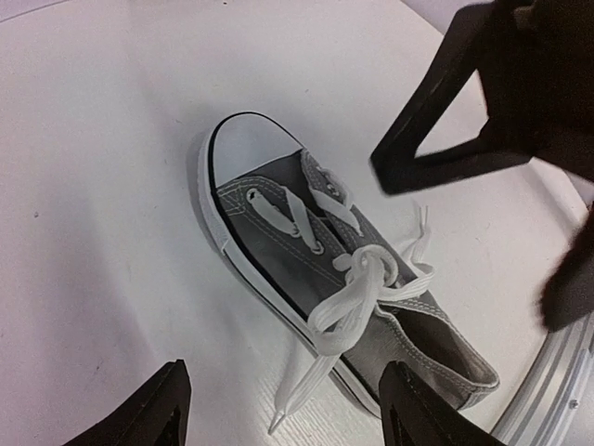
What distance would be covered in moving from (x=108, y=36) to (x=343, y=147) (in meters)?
0.302

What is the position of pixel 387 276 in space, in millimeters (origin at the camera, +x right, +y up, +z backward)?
(49, -30, -152)

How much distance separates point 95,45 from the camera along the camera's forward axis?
277 millimetres

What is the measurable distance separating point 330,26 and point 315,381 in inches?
18.15

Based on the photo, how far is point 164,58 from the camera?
289 millimetres

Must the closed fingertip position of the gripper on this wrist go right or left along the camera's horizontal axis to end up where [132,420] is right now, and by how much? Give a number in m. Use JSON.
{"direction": "left", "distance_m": 0.037}

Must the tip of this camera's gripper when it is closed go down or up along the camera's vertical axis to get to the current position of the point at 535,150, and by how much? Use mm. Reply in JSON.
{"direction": "up", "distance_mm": 78}

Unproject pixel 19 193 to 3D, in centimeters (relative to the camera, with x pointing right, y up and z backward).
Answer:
(-20.7, 1.8, -18.2)

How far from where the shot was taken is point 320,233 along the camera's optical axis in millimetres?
176

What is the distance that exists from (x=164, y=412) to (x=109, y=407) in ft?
0.371

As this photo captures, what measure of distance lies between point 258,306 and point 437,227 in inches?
7.29

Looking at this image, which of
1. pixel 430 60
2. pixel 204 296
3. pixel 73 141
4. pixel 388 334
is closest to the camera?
pixel 388 334

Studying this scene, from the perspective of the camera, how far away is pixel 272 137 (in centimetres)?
21.3

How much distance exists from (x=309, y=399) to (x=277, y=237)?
0.105 metres

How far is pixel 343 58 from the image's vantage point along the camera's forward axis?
377mm

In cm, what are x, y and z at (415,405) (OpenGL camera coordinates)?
(3.3, -4.9, -6.8)

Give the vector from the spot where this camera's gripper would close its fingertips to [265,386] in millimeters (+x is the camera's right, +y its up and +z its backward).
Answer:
(-14, -52, -82)

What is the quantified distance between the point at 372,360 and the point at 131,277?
0.157 m

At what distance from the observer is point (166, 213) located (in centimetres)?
21.2

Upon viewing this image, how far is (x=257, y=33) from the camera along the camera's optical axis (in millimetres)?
353

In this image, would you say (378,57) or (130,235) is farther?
(378,57)

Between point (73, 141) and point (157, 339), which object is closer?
point (157, 339)

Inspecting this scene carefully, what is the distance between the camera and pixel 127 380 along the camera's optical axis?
0.153 m

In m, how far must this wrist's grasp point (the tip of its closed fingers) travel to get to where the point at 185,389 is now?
0.035

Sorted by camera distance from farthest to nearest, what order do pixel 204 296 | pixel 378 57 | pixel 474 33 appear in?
pixel 378 57 > pixel 204 296 > pixel 474 33

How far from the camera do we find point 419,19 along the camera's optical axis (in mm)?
582
